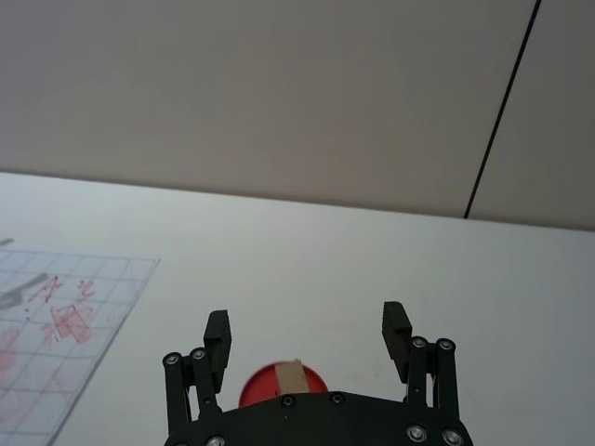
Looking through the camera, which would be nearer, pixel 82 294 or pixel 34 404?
pixel 34 404

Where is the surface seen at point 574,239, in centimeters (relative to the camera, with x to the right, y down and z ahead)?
(30.7, 1.8, 40.3)

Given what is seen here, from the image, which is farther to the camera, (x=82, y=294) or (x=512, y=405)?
(x=82, y=294)

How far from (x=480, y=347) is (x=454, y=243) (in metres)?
0.126

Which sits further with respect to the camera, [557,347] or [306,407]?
[557,347]

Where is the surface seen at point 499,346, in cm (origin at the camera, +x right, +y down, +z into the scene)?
(16.9, 10.3, 30.4)

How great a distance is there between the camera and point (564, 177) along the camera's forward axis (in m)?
0.381

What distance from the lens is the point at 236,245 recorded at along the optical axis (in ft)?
1.303

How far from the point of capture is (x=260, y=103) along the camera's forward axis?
0.391 metres

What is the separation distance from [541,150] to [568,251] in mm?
114

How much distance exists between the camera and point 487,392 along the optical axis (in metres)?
0.273

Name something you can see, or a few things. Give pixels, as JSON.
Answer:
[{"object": "stamp", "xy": [290, 376]}]

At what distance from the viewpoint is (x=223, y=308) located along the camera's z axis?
0.334 m

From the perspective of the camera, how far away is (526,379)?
28.3 centimetres

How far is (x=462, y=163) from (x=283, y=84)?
0.208m

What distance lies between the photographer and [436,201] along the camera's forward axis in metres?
0.425

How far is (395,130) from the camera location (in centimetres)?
38.3

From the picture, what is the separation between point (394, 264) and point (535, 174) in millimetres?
179
